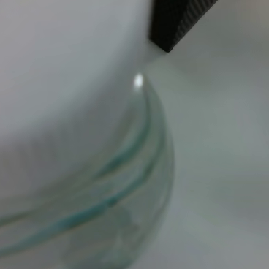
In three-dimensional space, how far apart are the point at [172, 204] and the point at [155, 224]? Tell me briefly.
Estimated: 0.013 meters.
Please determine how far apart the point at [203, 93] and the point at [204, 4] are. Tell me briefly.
About 0.043 meters.
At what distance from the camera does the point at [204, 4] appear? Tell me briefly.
About 0.222 meters.
